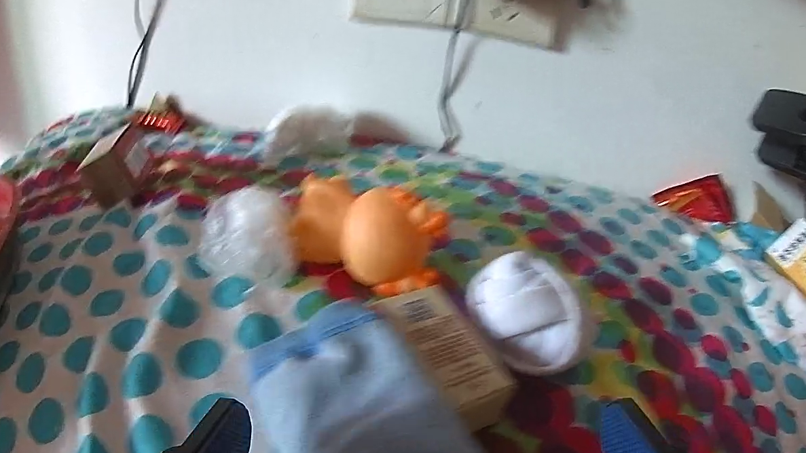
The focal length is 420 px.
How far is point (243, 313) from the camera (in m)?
0.203
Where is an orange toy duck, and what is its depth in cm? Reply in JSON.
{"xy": [373, 228], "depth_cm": 20.2}
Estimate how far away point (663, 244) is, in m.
0.306
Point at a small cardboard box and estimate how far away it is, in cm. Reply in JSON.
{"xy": [119, 164], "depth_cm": 23.8}
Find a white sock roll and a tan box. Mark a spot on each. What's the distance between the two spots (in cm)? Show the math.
White sock roll: at (529, 317), depth ≈ 17.5 cm
Tan box: at (448, 350), depth ≈ 16.3 cm
Offset in the image plane ≈ 3.8 cm
Depth offset = 17.5 - 16.3 = 1.2 cm
Straight-line distance = √(offset in the image plane² + depth offset²) = √(3.8² + 1.2²) = 4.0 cm
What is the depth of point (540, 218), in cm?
30.5
